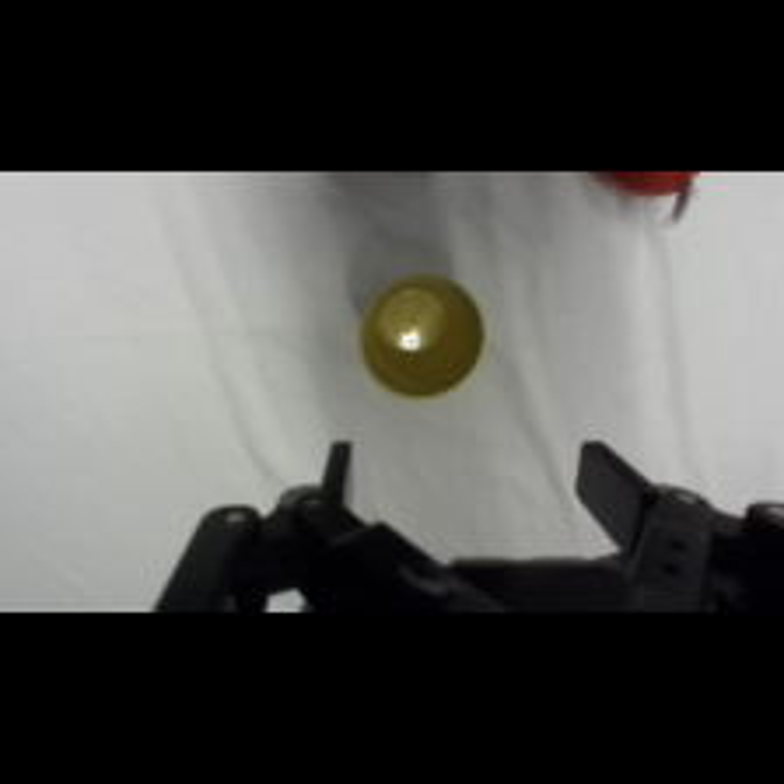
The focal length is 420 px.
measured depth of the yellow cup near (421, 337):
0.338 m
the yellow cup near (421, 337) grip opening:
0.095 m
